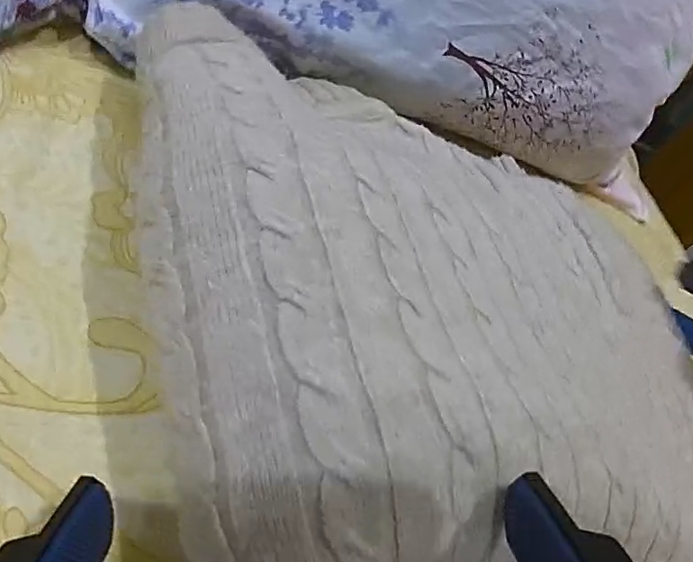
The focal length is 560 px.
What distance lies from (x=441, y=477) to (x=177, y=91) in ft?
0.393

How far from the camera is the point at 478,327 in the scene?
0.147 m

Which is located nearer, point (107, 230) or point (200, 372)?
point (200, 372)

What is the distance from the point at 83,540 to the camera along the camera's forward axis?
87 millimetres

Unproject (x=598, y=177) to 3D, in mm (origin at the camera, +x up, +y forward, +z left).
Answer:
(82, 387, -191)

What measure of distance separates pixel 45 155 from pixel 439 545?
0.163 metres

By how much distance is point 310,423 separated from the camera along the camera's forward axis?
0.102 m

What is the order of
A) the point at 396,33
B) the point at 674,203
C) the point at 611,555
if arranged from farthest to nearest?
the point at 674,203 > the point at 396,33 > the point at 611,555

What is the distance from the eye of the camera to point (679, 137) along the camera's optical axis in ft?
4.637

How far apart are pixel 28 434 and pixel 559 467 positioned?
136mm

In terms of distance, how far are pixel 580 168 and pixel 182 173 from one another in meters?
0.312

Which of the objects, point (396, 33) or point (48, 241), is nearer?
point (48, 241)

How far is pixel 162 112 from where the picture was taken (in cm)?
13.8

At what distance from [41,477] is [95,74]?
0.513 ft

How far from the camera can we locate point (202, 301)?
11.0cm

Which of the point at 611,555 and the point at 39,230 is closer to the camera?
the point at 611,555

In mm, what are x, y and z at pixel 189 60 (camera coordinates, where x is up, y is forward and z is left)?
(67, 152, 45)

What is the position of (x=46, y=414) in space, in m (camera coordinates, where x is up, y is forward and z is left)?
(-0.032, 0.121, 0.075)

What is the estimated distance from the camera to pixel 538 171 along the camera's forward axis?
358mm

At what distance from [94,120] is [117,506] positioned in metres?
0.133

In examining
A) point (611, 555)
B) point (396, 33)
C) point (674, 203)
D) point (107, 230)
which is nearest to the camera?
point (611, 555)

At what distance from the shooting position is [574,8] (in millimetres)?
240

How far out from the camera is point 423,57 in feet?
0.783
